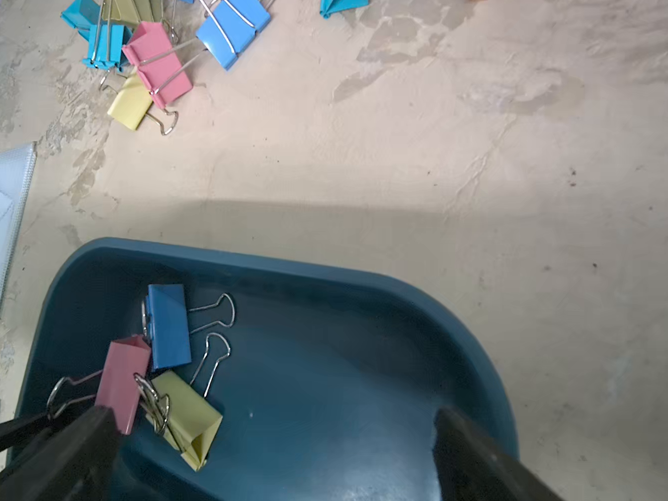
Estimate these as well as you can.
Depth comparison between the spot at pixel (457,69) and the spot at pixel (238,101): which is farther?
Answer:
the spot at pixel (238,101)
How far does the camera sit from the spot at pixel (73,131)? (Unit: centimeters)
Answer:
30.6cm
Tell me how far into the scene the spot at pixel (133,320) sits, measured from the camera. (Unit: centimeters)
Answer:
22.7cm
Which is nearer to the camera, would you say: the spot at pixel (282,439) or the spot at pixel (80,212)?
Answer:
the spot at pixel (282,439)
Find the depth of the spot at pixel (386,47). (Unit: centimeters)
Answer:
22.4cm
